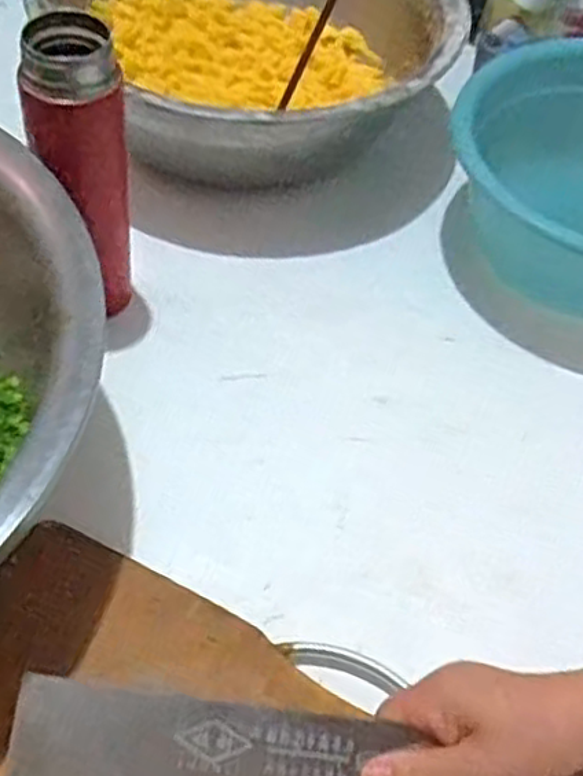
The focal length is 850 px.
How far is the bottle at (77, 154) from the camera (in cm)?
57.5
